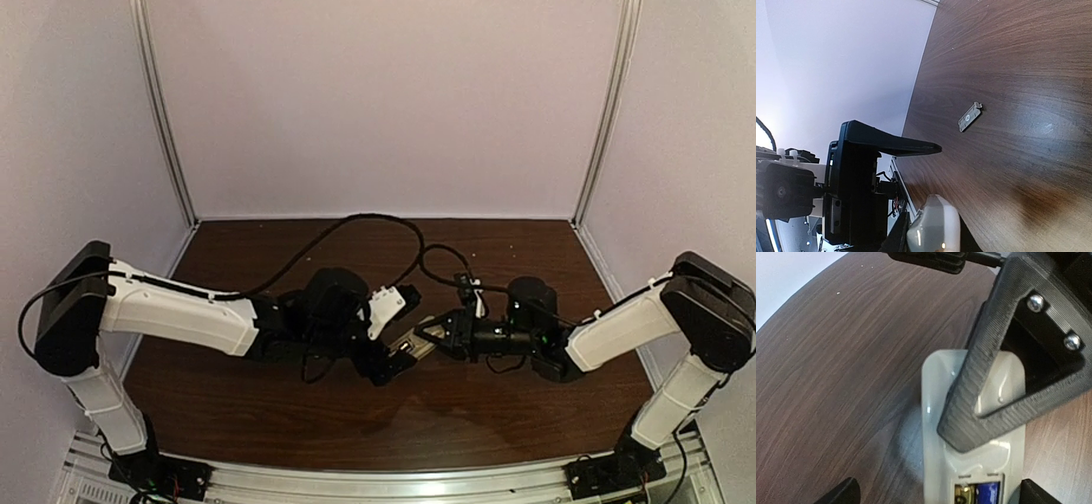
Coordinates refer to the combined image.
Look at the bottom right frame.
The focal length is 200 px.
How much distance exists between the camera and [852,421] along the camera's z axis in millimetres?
225

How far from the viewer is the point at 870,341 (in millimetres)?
287

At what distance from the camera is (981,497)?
77mm

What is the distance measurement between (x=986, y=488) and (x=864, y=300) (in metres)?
0.356

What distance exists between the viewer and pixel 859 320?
315mm

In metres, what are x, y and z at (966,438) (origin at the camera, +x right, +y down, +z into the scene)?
(0.016, 0.023, 0.072)

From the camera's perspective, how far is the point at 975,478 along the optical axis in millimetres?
77

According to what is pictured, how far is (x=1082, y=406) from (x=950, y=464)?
229 millimetres

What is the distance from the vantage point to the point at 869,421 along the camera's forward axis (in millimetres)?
223

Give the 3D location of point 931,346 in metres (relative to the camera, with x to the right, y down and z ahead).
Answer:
(0.010, -0.042, 0.269)

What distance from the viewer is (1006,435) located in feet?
0.260

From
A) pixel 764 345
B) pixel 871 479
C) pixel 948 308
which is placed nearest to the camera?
pixel 871 479

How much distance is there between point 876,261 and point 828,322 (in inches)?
8.68

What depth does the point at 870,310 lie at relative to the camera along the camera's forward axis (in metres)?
0.326

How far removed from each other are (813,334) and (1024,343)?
33.9 cm

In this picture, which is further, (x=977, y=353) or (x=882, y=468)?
(x=882, y=468)

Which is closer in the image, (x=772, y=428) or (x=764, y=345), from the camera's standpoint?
(x=772, y=428)
